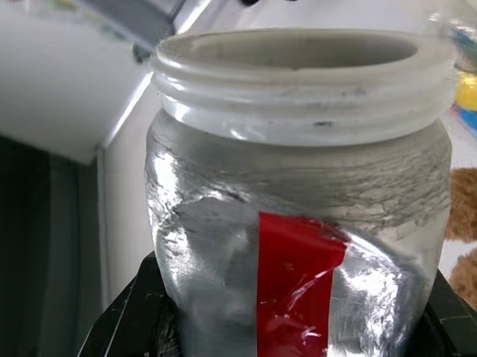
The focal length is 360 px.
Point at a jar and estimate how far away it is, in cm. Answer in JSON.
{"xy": [298, 271], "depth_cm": 5.5}
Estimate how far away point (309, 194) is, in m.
0.05
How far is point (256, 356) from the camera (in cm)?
6.3
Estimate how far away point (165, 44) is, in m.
0.07
